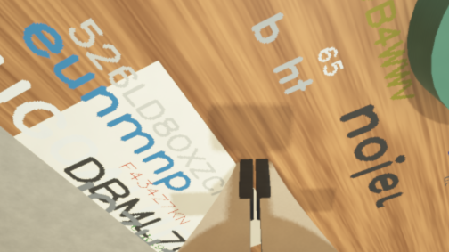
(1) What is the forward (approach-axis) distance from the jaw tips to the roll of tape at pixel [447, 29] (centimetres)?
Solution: 3.1 cm.
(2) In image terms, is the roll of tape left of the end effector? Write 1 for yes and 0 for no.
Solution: 0
